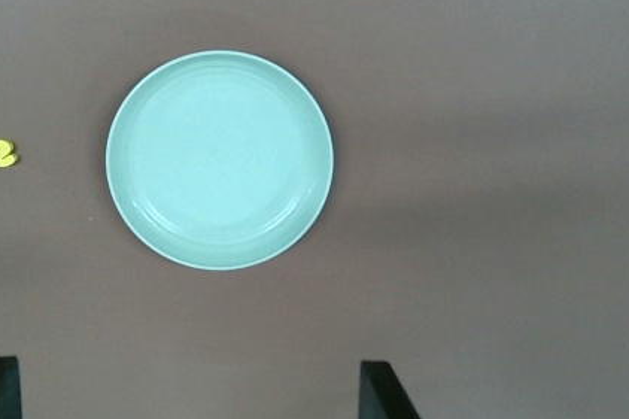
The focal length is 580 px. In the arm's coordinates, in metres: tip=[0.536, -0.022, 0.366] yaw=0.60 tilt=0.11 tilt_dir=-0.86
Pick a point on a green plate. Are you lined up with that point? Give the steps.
Green plate: at (219, 161)
Where the gripper would land: (211, 137)
Offset right in the picture ≈ 0.008 m
Offset up in the picture ≈ -0.022 m
Picture right, in the arm's axes = (cos(yaw), sin(yaw)) = (cos(0.60), sin(0.60)) = (0.825, 0.565)
Picture up, in the arm's axes = (-sin(yaw), cos(yaw)) = (-0.565, 0.825)
Move = offset right × picture right + offset up × picture up = 0.008 × (0.825, 0.565) + (-0.022) × (-0.565, 0.825) = (0.019, -0.014) m
New position = tip + move = (0.536, -0.022) + (0.019, -0.014) = (0.555, -0.036) m
Length of the move = √(0.019² + (-0.014)²) = 0.024 m
Lined up (within 0.02 m)? 0.024 ≥ 0.02, so no
